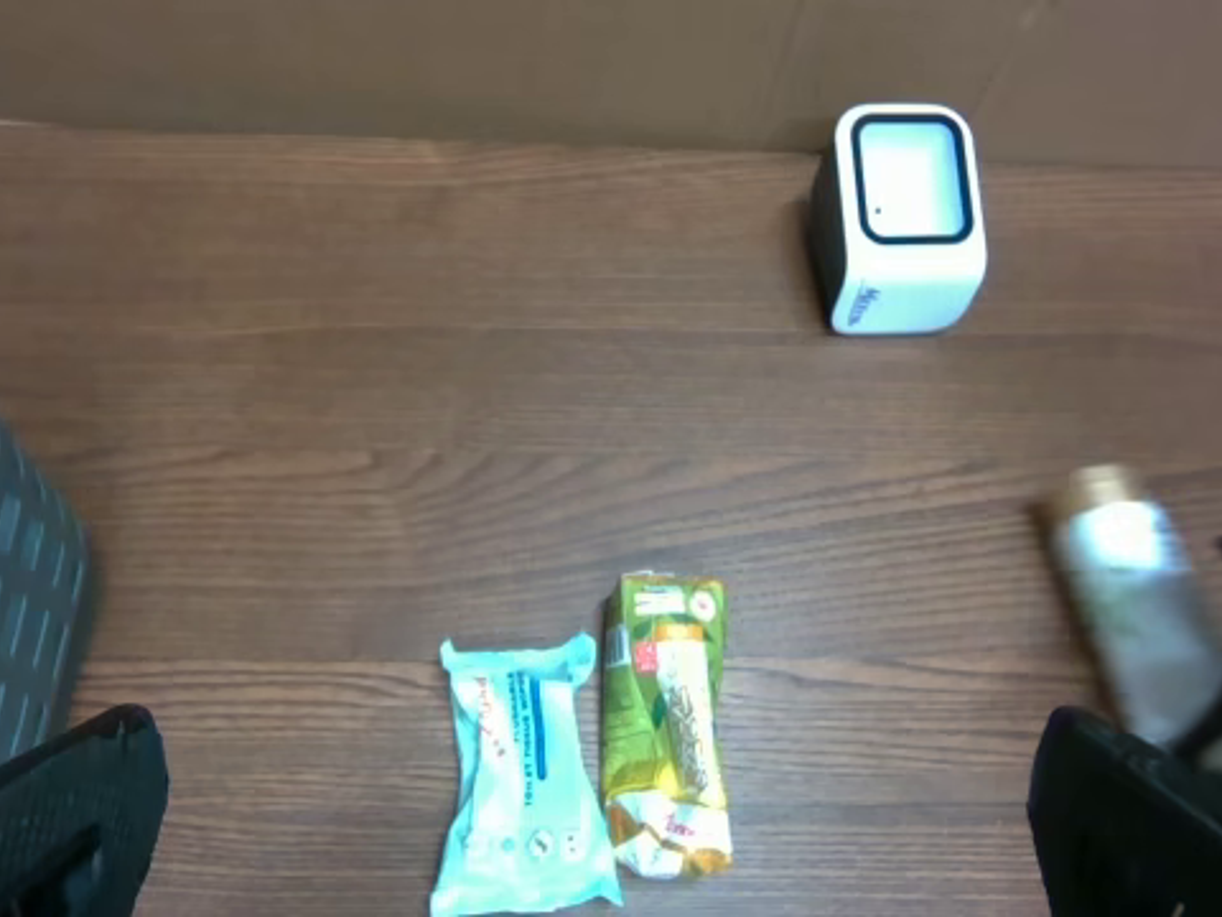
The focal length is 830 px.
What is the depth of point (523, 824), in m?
0.371
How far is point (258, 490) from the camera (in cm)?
46.2
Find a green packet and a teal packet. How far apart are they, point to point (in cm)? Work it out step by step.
Green packet: pixel (668, 610), depth ≈ 39.9 cm
Teal packet: pixel (525, 864), depth ≈ 36.6 cm
Gap in the image plane ≈ 12.6 cm
Depth gap = 39.9 - 36.6 = 3.3 cm
Total distance = sqrt(gap in the image plane^2 + depth gap^2) = sqrt(12.6^2 + 3.3^2) = 13.0 cm
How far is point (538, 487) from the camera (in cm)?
47.4
